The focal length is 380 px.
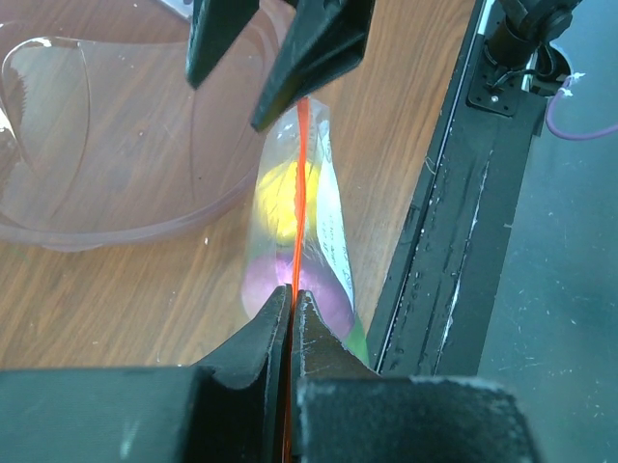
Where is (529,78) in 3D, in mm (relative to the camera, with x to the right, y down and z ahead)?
(315, -229, 547)

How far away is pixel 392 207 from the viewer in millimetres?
494

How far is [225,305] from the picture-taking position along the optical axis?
454mm

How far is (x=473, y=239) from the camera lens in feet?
1.58

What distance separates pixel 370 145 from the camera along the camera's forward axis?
1.689 feet

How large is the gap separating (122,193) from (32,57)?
0.755 ft

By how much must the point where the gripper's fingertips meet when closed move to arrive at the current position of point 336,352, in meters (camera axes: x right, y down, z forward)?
(0.013, 0.002, -0.062)

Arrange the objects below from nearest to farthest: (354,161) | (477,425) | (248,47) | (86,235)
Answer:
(477,425)
(86,235)
(354,161)
(248,47)

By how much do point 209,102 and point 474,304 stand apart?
17.32 inches

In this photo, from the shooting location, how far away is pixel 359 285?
467mm

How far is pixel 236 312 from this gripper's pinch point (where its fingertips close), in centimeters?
32.4

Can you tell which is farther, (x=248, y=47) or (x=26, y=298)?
(x=248, y=47)

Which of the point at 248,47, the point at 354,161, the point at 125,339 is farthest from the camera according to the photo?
the point at 248,47

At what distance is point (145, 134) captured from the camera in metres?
0.50

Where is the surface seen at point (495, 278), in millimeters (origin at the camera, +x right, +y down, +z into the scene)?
(227, 55, 471)

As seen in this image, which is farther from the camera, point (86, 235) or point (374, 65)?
point (374, 65)

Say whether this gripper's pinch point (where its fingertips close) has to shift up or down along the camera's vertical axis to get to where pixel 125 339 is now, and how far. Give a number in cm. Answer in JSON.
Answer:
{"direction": "down", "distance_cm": 9.9}

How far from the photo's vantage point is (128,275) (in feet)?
1.50

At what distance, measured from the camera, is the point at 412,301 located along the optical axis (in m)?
0.46

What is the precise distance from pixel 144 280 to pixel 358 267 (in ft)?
0.87

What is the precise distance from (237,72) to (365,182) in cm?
24.3

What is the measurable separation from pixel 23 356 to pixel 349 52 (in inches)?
19.02

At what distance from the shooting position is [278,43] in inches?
21.58

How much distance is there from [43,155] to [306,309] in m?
0.52

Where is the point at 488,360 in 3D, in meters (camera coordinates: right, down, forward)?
(0.206, 0.150, 0.445)

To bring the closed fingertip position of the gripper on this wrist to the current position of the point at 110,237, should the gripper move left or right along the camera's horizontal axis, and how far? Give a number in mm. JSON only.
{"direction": "left", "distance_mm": 191}
